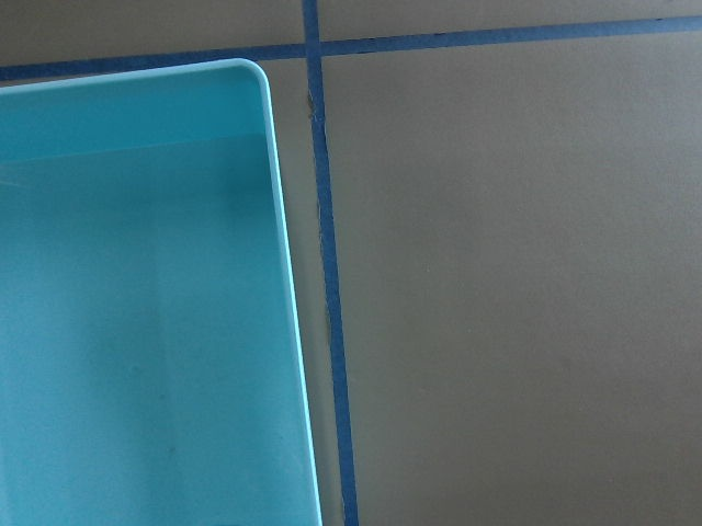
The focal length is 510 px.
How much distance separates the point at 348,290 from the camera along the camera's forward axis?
1.169 feet

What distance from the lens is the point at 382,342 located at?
357 mm

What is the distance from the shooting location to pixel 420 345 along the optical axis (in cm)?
35.8

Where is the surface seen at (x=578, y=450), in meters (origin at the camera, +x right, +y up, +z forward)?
(0.161, -0.135, 0.361)

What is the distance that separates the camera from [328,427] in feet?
1.169

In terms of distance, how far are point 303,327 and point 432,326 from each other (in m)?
0.091

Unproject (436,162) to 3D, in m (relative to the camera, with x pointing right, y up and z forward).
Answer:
(0.059, 0.070, 0.358)

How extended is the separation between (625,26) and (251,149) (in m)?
0.280

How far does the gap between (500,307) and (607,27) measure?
0.214 m

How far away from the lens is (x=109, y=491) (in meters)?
0.350

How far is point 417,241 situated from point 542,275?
0.092 metres

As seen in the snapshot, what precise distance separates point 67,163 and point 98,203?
3.4cm

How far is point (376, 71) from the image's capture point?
356 millimetres

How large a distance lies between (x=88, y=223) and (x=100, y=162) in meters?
0.042

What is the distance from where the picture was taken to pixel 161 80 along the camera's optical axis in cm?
25.4

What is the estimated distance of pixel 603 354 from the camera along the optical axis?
36.2cm

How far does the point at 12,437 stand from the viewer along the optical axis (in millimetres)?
348

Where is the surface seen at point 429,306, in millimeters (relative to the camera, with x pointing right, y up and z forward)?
(54, -32, 358)
